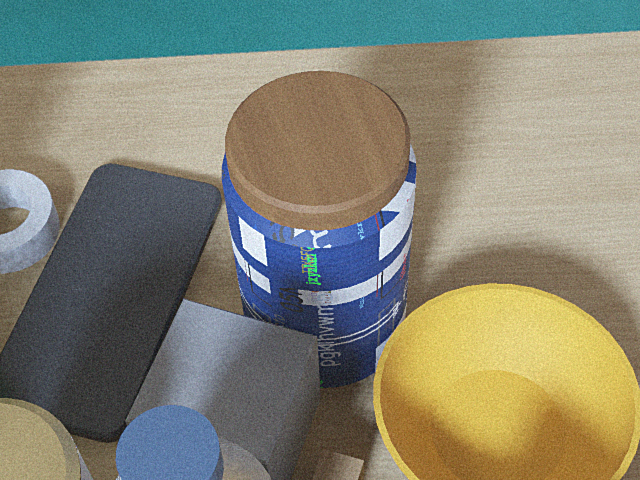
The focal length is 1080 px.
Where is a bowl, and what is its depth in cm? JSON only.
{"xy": [506, 390], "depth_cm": 50.7}
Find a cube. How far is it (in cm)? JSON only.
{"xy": [239, 381], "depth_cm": 44.9}
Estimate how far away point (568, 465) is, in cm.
48.2
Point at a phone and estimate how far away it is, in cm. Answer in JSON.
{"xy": [108, 297], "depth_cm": 53.8}
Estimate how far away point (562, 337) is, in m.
0.50
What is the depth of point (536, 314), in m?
0.50
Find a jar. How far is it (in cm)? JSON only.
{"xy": [323, 214], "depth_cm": 40.1}
